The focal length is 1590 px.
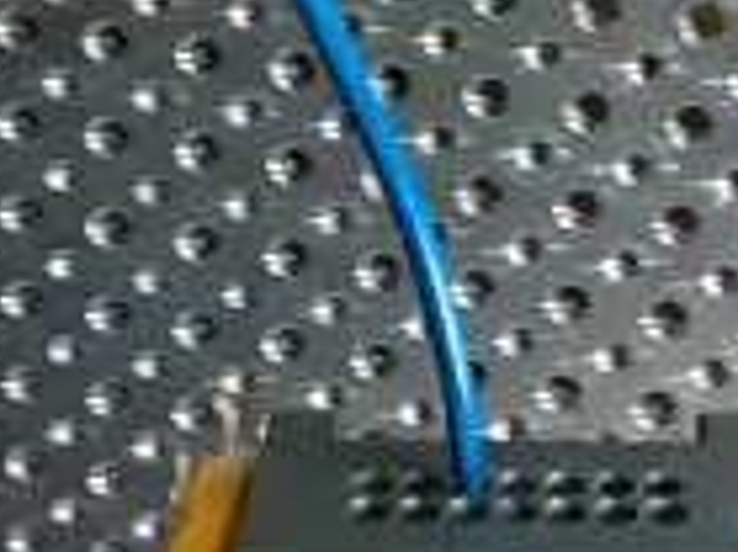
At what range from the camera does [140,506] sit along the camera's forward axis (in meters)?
0.37

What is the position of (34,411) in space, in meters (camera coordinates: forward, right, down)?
(0.367, -0.075, 0.030)

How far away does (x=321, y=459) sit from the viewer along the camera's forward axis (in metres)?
0.13

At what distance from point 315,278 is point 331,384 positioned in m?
0.02

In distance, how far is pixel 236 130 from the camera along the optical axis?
330 millimetres

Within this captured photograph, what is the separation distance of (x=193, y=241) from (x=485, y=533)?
0.24 m

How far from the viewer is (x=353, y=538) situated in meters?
0.12

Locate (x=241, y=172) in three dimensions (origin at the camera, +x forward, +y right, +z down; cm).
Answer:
(33.3, -2.6, -2.1)

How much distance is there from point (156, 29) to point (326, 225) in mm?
52

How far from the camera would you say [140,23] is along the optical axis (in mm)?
329

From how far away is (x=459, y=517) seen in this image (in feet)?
0.39

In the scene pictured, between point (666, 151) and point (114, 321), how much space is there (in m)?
0.13

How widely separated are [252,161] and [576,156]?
68mm

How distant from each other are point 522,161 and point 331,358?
6.1cm

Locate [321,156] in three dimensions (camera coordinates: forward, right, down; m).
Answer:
(0.327, -0.010, -0.024)

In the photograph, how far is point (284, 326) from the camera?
0.34 m

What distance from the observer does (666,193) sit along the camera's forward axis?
309 millimetres

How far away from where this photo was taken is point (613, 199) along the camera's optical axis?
1.023 ft
